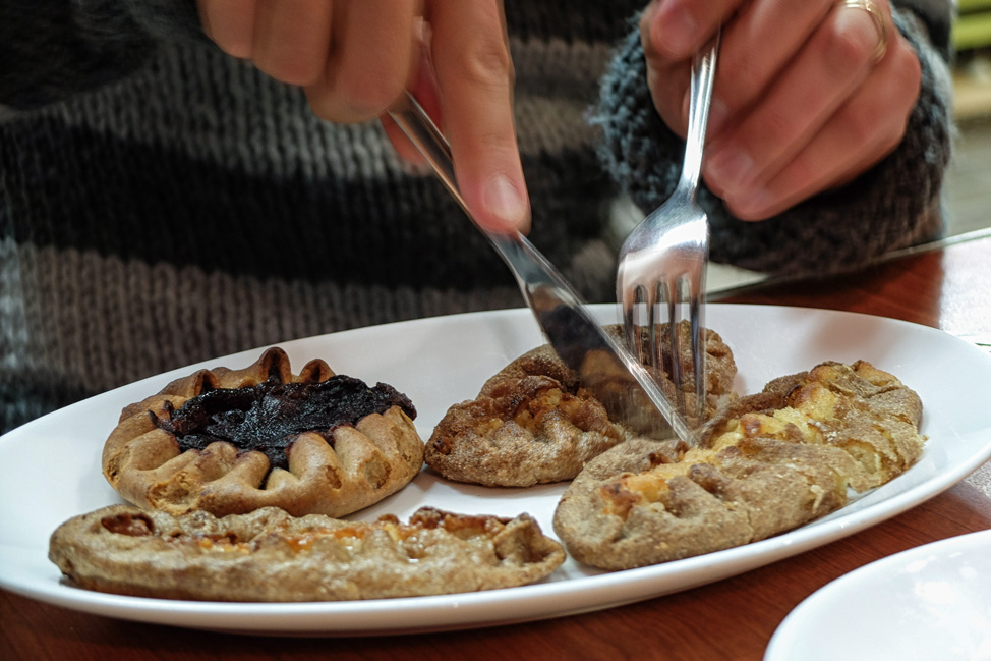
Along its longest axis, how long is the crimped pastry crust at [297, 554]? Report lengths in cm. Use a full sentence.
The length of the crimped pastry crust at [297, 554] is about 11.5 centimetres.
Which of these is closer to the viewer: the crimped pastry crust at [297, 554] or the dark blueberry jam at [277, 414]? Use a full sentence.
Weighing the crimped pastry crust at [297, 554] against the dark blueberry jam at [277, 414] for camera distance, the nearer is the crimped pastry crust.
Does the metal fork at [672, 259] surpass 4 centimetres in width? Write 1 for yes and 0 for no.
0
